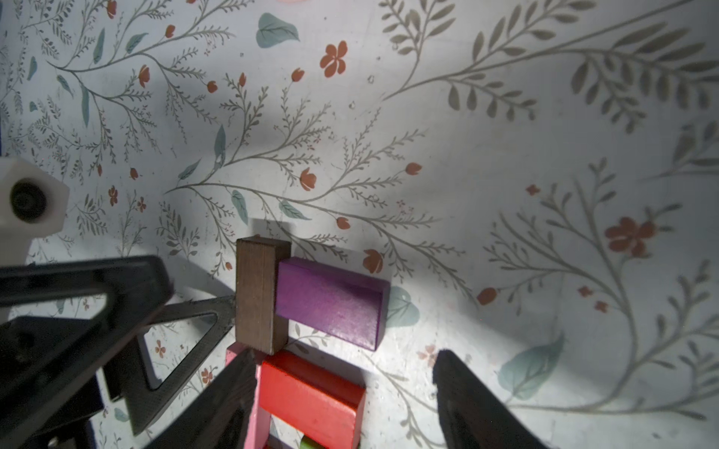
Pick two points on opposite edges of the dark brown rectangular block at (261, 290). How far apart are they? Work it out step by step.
True size ≈ 6.2 cm
Edge pixels: (260, 350), (263, 237)
Apparent size = √((263 - 260)² + (350 - 237)²) = 113 px
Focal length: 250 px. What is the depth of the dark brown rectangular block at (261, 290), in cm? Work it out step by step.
Depth = focal length × true size / apparent size = 250 × 6.2 / 113 = 13.7 cm
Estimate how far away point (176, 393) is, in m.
0.146
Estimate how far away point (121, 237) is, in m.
0.228
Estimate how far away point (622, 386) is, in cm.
9.2
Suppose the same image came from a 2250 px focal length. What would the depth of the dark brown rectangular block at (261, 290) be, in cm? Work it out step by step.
Depth = focal length × true size / apparent size = 2250 × 6.2 / 113 = 123.5 cm
